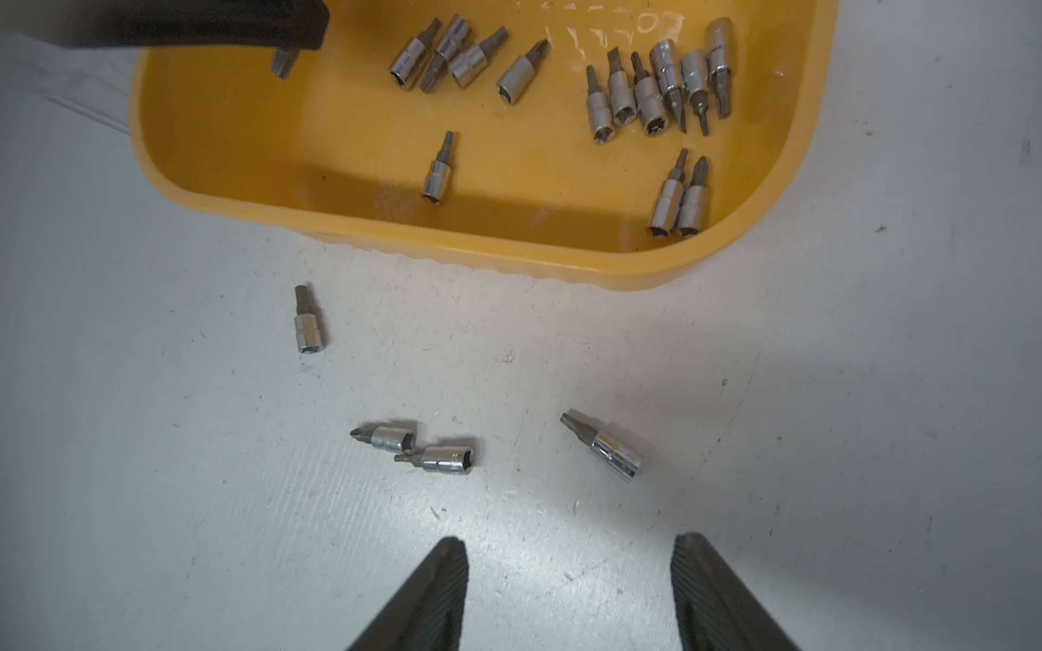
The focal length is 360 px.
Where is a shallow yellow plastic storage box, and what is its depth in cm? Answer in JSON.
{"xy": [309, 152], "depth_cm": 19.9}
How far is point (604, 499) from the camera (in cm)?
15.5
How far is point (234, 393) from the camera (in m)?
0.193
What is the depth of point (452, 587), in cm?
8.1
